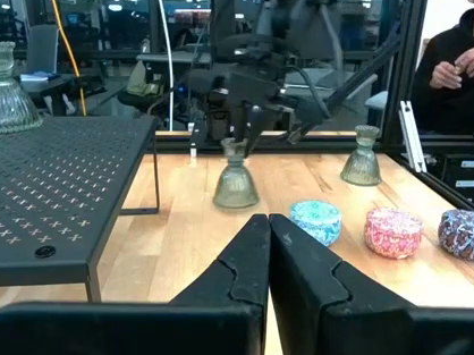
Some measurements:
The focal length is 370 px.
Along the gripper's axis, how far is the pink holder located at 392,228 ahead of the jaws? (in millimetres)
268 mm

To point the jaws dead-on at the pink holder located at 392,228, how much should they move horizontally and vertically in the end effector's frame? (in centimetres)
17.1 cm to the right, 15.2 cm down

